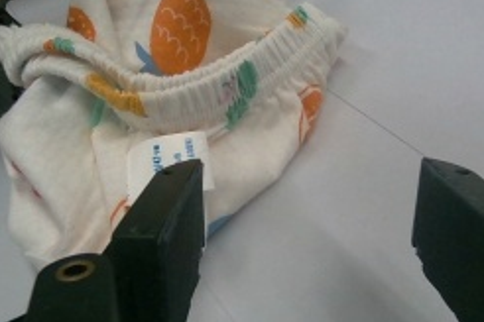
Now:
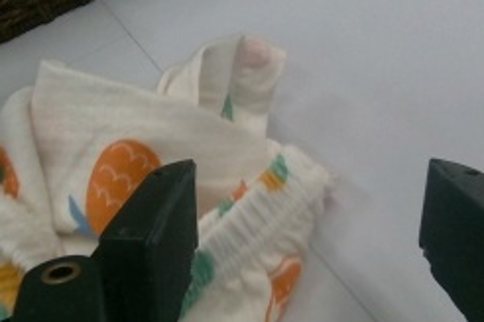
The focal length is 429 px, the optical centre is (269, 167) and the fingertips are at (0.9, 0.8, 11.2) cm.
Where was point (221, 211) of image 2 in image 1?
[258, 40]
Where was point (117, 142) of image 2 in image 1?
out of view
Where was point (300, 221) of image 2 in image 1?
[320, 57]
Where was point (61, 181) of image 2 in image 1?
[128, 32]
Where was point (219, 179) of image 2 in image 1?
[253, 25]
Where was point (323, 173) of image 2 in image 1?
[335, 23]
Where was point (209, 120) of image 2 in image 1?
out of view
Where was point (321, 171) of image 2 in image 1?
[333, 22]
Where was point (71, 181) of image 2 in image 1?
[136, 30]
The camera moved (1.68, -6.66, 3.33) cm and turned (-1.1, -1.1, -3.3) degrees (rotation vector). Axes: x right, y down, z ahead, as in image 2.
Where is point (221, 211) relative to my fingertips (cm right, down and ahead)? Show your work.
In image 1: (258, 40)
Lens distortion: small
Without the rotation = (258, 40) rotated by (1.1, 1.1, 3.3) degrees = (274, 31)
Disparity in y = 31 − 211 = -180 px
Pixels from centre = 31 − 167 = -136 px
Depth = (focal length × move down − pixels from centre × move ahead) ÷ disparity = (429 × (-6.66) − (-136) × 3.33) ÷ (-180) = (-2857.14 − (-452.88)) ÷ (-180) = -2404.26 ÷ (-180) = 13.4 cm
Right of the camera = (x − centre x) × depth ÷ focal length = (221 − 269) × 13.4 ÷ 429 = -1.5 cm
Down from the camera = (y − centre y) × depth ÷ focal length = (211 − 167) × 13.4 ÷ 429 = 1.4 cm
Offset = (right, down, depth) − fingertips = (-1.5, 1.4, 13.4) − (0.9, 0.8, 11.2) = (-2.4, 0.6, 2.2) cm
Between the fingers? no
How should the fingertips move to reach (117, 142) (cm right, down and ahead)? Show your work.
In image 1: out of view, so can't triangulate
Depth by eye ≈ 13.0 cm
Right of the camera = (x − centre x) × depth ÷ focal length = (117 − 269) × 13.0 ÷ 429 = -4.6 cm
Down from the camera = (y − centre y) × depth ÷ focal length = (142 − 167) × 13.0 ÷ 429 = -0.8 cm
Offset = (right, down, depth) − fingertips = (-4.6, -0.8, 13.0) − (0.9, 0.8, 11.2) = (-5.5, -1.6, 1.8) cm
Between the fingers? no
